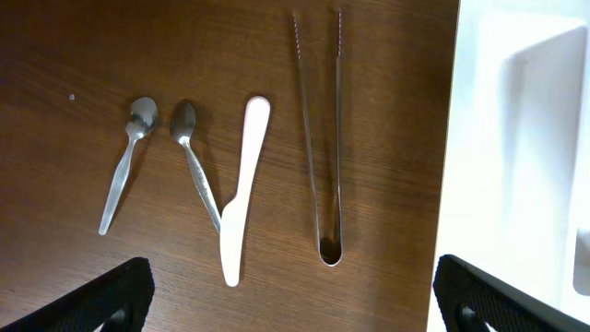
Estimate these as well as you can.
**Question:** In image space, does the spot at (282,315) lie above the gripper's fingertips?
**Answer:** No.

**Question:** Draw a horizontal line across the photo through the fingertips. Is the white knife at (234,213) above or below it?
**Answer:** In the photo, the white knife at (234,213) is above the fingertips.

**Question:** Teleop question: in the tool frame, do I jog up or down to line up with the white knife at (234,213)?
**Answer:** Move the gripper down.

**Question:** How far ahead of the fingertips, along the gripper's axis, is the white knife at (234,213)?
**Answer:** That'd be 15.9 cm.

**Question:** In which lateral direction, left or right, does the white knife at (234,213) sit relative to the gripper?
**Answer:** From what I can see, left.

